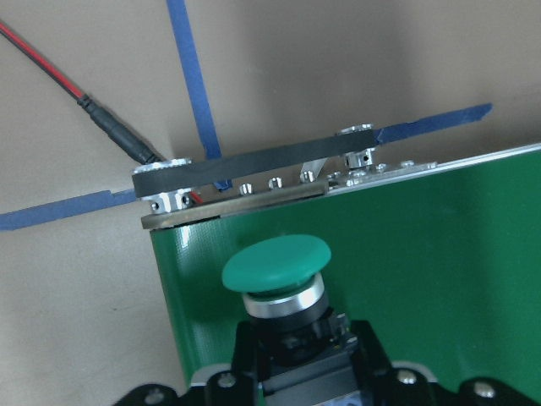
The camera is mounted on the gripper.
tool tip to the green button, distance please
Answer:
4.3 centimeters
